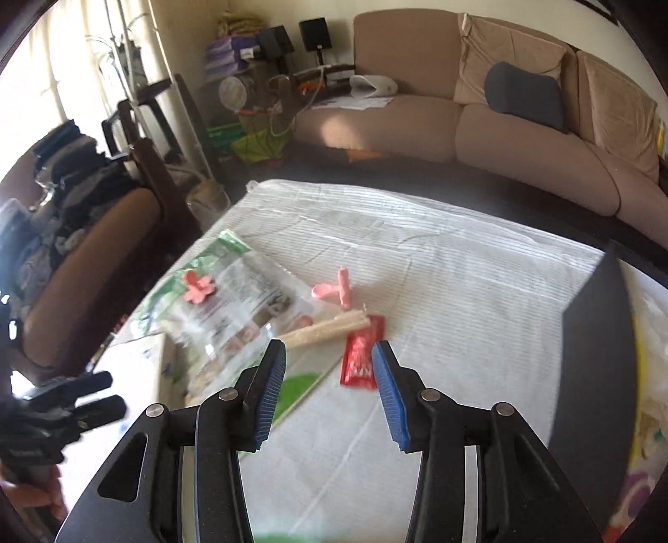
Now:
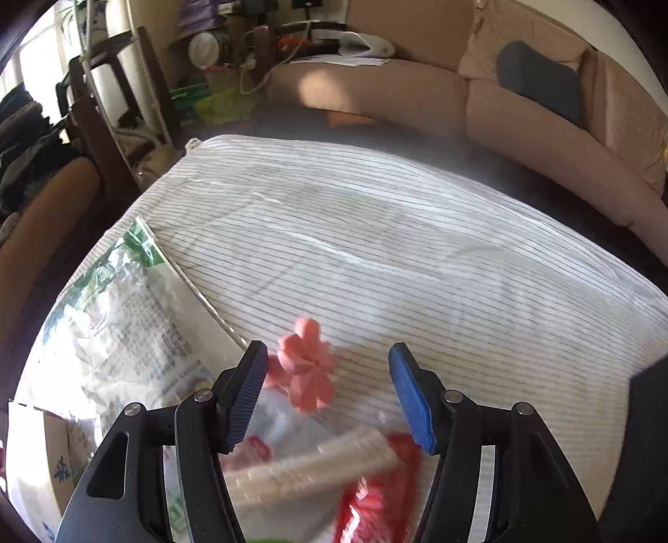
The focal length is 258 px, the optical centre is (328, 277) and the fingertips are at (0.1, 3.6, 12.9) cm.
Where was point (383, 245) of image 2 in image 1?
[370, 238]
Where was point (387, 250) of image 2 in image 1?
[373, 240]
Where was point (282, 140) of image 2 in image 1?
[314, 184]
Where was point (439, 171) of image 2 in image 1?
[407, 196]
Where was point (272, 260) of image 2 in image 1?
[313, 248]
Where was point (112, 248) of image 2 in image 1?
[209, 247]
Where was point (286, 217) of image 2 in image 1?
[319, 228]
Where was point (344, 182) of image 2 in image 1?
[351, 207]
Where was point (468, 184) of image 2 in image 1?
[424, 202]
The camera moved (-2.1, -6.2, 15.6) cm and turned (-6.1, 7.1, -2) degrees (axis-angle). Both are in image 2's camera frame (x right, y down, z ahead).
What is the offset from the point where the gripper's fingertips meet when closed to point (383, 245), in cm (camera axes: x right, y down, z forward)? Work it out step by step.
In image 1: (370, 238)
Lens distortion: small
Without the rotation = (370, 238) rotated by (6.1, -7.1, 2) degrees = (340, 211)
Disparity in x = 340 − 383 = -43 px
Pixels from centre = 340 − 328 = 12 px
Depth = (focal length × move right − pixels from centre × move ahead) / disparity = (258 × (-2.1) − 12 × 15.6) / (-43) = (-541.8 − 187.2) / (-43) = -729 / (-43) = 17.0 cm
Right of the camera = (x − centre x) × depth / focal length = (383 − 328) × 17.0 / 258 = 3.6 cm
Down from the camera = (y − centre y) × depth / focal length = (245 − 277) × 17.0 / 258 = -2.1 cm
From the fingertips = (right, down, depth) − fingertips = (3.6, -2.1, 17.0) − (0.1, 3.6, 12.9) = (3.5, -5.7, 4.1) cm
Between the fingers? no
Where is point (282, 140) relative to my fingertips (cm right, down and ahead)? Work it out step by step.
In image 1: (314, 184)
Lens distortion: too large to triangulate
Estimated depth ≈ 23.9 cm
Right of the camera ≈ -4.8 cm
Down from the camera ≈ -14.3 cm
From the fingertips = (right, down, depth) − fingertips = (-4.8, -14.3, 23.9) − (0.1, 3.6, 12.9) = (-4.9, -17.9, 11.0) cm
Between the fingers? no
